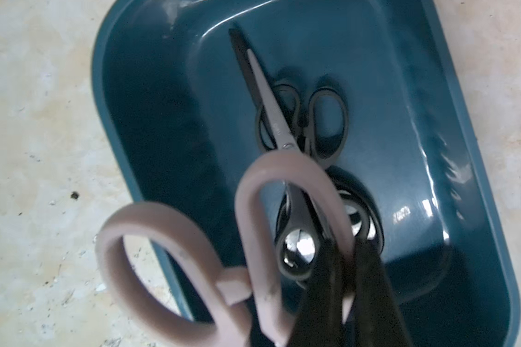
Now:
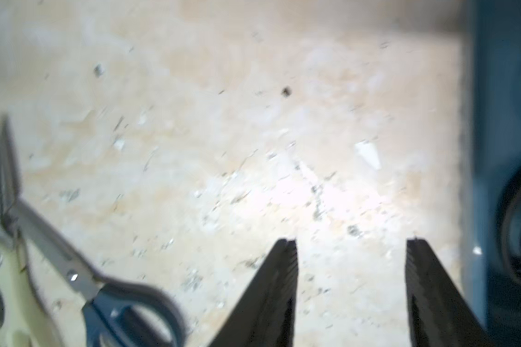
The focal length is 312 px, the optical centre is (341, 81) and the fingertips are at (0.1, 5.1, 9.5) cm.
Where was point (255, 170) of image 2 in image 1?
[73, 269]
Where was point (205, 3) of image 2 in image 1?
out of view
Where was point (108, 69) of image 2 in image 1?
out of view
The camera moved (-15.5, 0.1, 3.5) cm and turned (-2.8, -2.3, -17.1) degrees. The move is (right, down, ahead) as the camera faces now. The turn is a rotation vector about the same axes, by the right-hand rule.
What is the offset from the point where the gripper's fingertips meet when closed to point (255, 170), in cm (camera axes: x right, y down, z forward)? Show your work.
In image 1: (73, 269)
Lens distortion: small
Without the rotation = (73, 269) rotated by (2.8, 2.3, 17.1) degrees = (61, 163)
Shift in x = 61 − 255 = -194 px
Pixels from centre = 61 − 341 = -280 px
Depth = (focal length × move right − pixels from centre × move ahead) ÷ shift = (312 × (-15.5) − (-280) × 3.5) ÷ (-194) = (-4836 − (-980)) ÷ (-194) = -3856 ÷ (-194) = 19.9 cm
Right of the camera ≈ -5.5 cm
Down from the camera ≈ 5.3 cm
From the fingertips = (right, down, depth) − fingertips = (-5.5, 5.3, 19.9) − (0.1, 5.1, 9.5) = (-5.6, 0.2, 10.4) cm
Between the fingers? no
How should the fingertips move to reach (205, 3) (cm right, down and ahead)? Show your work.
In image 1: out of view, so can't triangulate
Estimated depth ≈ 18.6 cm
Right of the camera ≈ -8.2 cm
Down from the camera ≈ -4.3 cm
From the fingertips = (right, down, depth) − fingertips = (-8.2, -4.3, 18.6) − (0.1, 5.1, 9.5) = (-8.3, -9.4, 9.1) cm
Between the fingers? no
